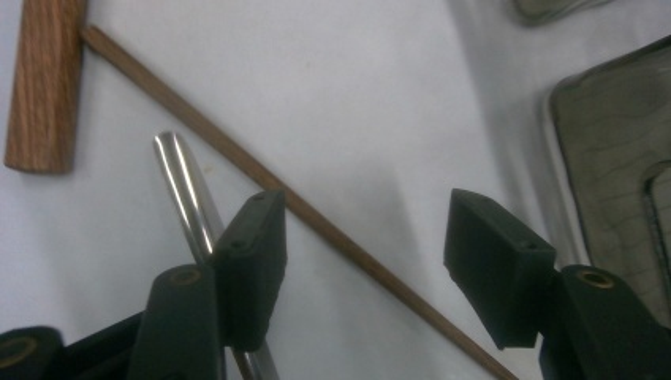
Point (625, 73) is at a depth of 4.0 inches.
The range from the camera to point (621, 38) is 5.4 inches.
The distance from the camera to point (258, 133) is 4.9 inches.
The range from the camera to point (549, 233) is 5.4 inches.
In camera coordinates, point (41, 314) has a depth of 4.7 inches.
